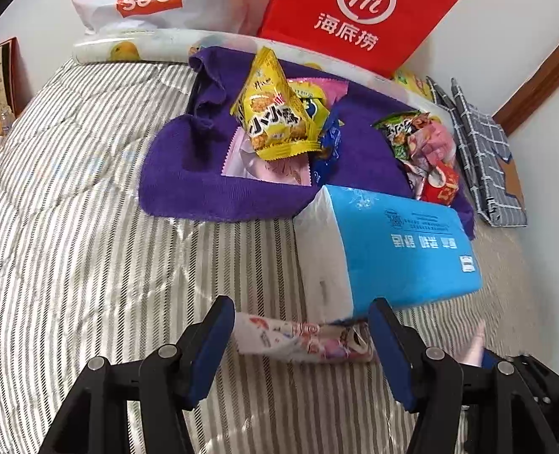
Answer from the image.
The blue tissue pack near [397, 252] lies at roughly 15.3 cm from the camera.
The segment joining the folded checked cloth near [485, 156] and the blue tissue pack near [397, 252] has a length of 36.5 cm.
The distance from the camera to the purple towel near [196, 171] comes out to 17.2 cm.
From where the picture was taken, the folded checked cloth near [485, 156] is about 33.5 cm away.
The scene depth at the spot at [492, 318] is 24.4 cm.
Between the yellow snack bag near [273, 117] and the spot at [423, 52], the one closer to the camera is the yellow snack bag near [273, 117].
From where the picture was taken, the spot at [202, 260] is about 17.5 cm away.
